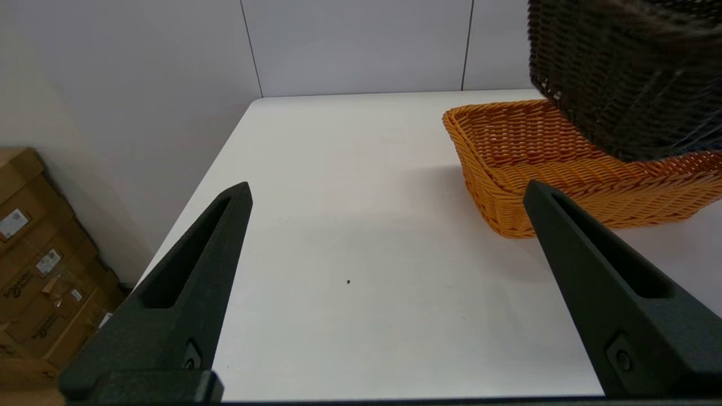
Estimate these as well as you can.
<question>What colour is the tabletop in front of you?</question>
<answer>The tabletop is white.</answer>
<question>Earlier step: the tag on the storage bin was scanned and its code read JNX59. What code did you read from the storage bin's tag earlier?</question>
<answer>JNX59</answer>
<question>Work out which of the white table at x=338, y=237 and the orange-tan basket at x=541, y=164 is closer to the camera.</question>
<answer>the white table</answer>
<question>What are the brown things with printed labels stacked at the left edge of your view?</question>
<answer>They are cardboard boxes.</answer>
<question>Let me know the depth of the spot at x=418, y=232.</question>
<answer>approx. 16.3 inches</answer>
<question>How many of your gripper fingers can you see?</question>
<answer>Two gripper fingers are visible.</answer>
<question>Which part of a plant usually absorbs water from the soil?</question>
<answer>The roots</answer>
